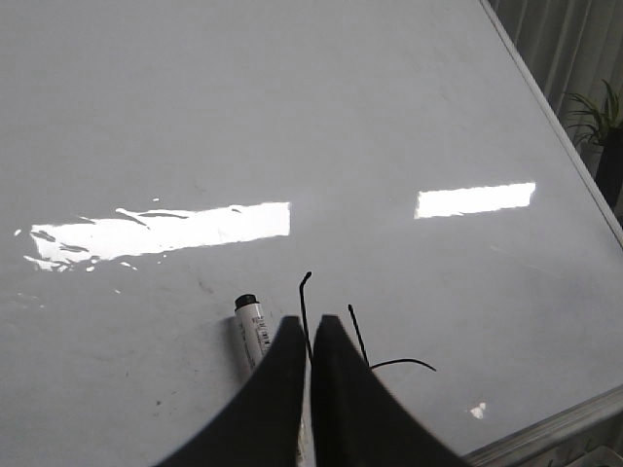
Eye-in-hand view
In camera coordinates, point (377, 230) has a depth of 40 centimeters.
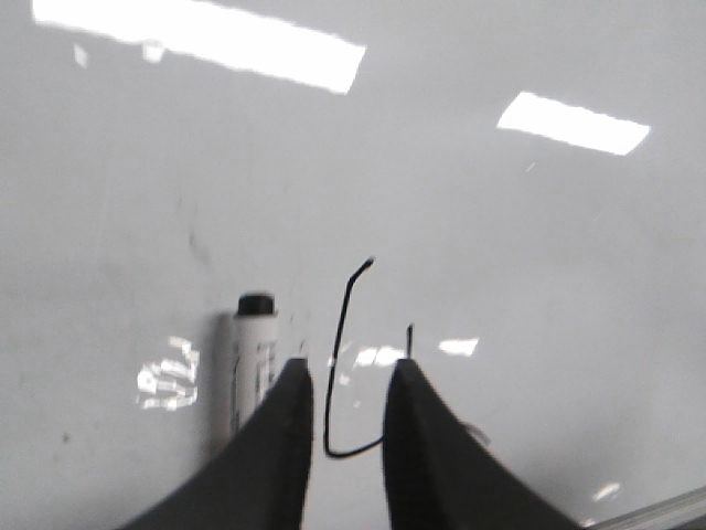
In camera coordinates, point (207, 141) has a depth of 20 centimeters.
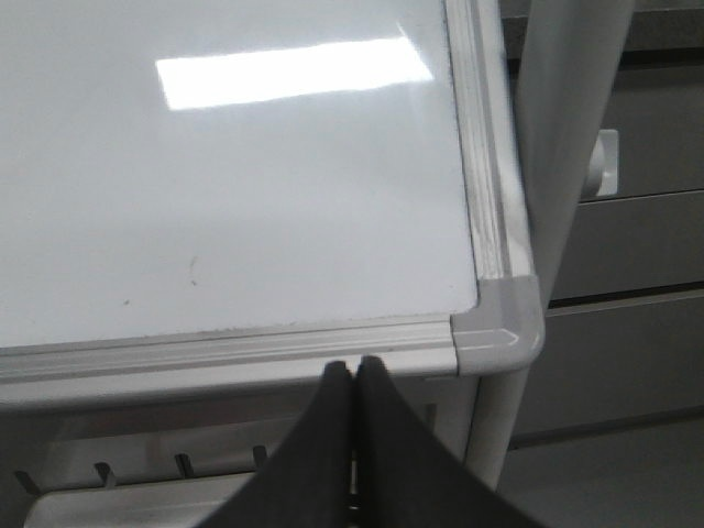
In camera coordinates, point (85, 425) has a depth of 20 centimeters.
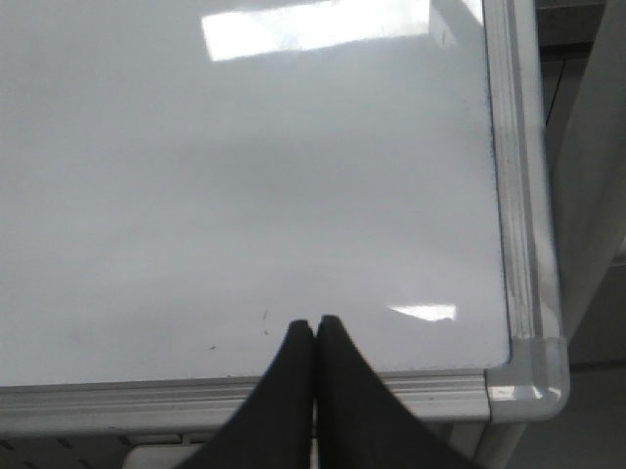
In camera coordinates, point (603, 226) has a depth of 17 centimeters.
